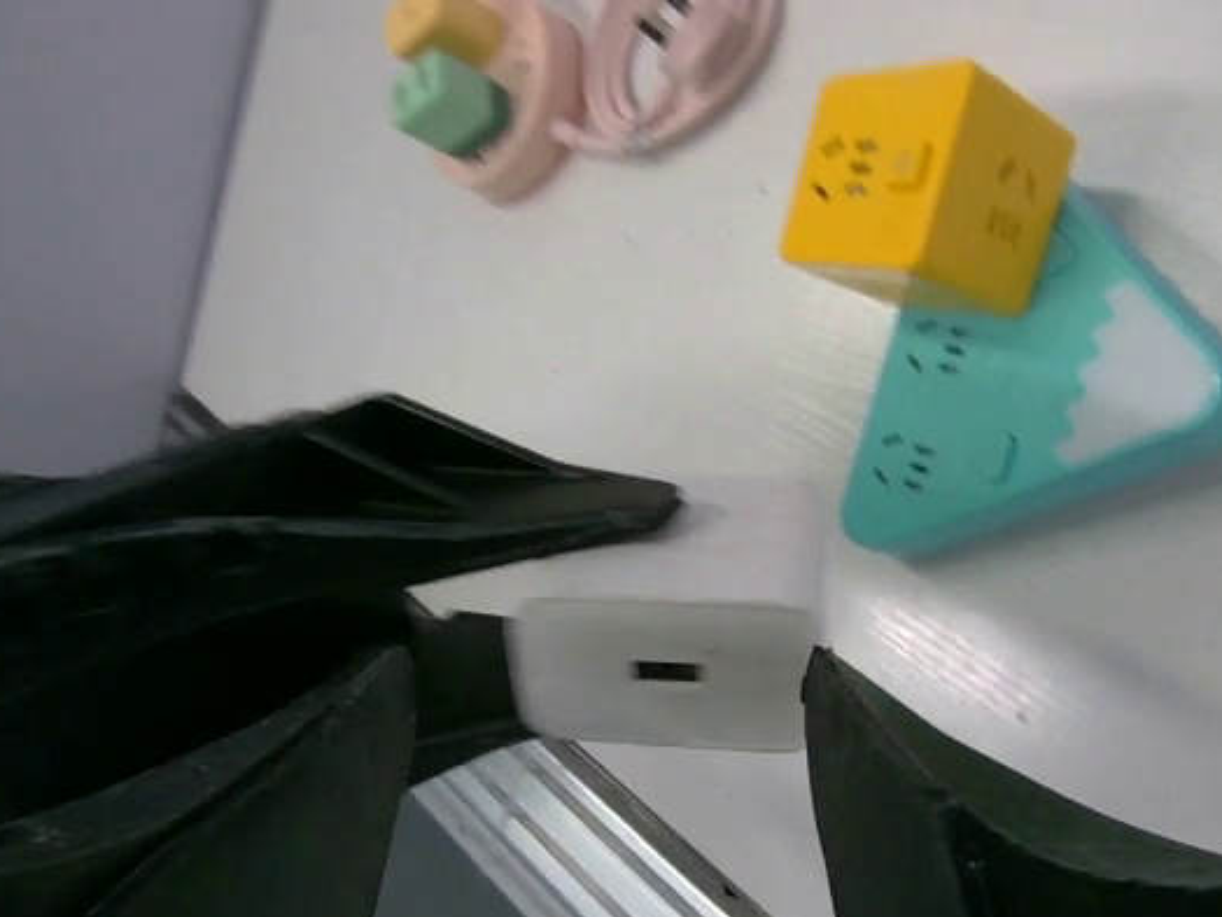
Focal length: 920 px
> In the image, going from the teal mountain-shaped power strip to the pink holder @ column 539, row 59, is the direction up or down?
up
> Locate the mint-green plug first; is the teal mountain-shaped power strip on its left or right side in the image?
right
> The mint-green plug is the target. Which way does the yellow cube @ column 933, row 176 have to move in the image to reach it, right or left?
left
> The teal mountain-shaped power strip is where the pink holder @ column 539, row 59 has to end up. Which way does it move, left or right?
right
> Quick check: is the mint-green plug more than 10 centimeters wide? (Y/N)
N
